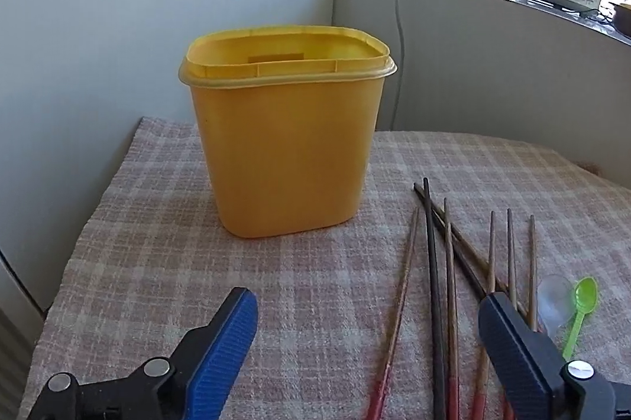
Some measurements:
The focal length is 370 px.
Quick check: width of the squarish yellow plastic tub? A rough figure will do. Around 119 millimeters
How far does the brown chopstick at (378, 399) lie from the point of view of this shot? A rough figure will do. Around 182 millimeters
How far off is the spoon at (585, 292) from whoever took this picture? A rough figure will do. Around 257 millimeters
